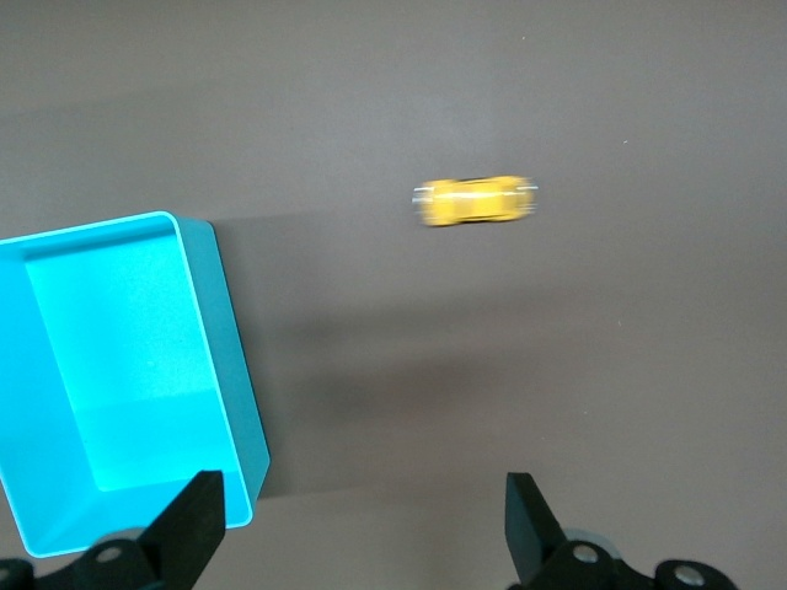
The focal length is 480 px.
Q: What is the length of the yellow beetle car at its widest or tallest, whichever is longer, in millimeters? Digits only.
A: 130
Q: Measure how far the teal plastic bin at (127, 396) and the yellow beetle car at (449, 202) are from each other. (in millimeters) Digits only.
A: 441
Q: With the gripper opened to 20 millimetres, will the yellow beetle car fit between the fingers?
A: No.
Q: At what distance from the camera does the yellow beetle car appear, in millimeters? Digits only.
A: 517
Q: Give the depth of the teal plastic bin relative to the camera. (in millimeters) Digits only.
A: 565
